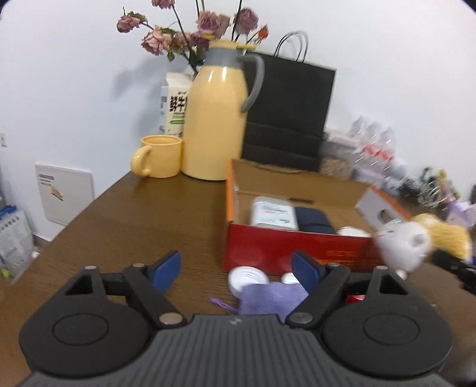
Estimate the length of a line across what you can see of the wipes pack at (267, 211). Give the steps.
Actual span ≈ 6.6 cm
Endpoints: (251, 210), (296, 215)
Span in pixels = √((296 - 251)² + (215 - 210)²) = 45 px
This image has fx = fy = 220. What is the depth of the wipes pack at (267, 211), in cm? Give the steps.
Depth = focal length × actual span / span in pixels = 220 × 6.6 / 45 = 32.3 cm
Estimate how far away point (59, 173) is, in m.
0.782
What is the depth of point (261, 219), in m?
0.294
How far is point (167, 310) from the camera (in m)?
0.063
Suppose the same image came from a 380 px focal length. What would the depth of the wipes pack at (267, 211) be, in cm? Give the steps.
Depth = focal length × actual span / span in pixels = 380 × 6.6 / 45 = 55.7 cm
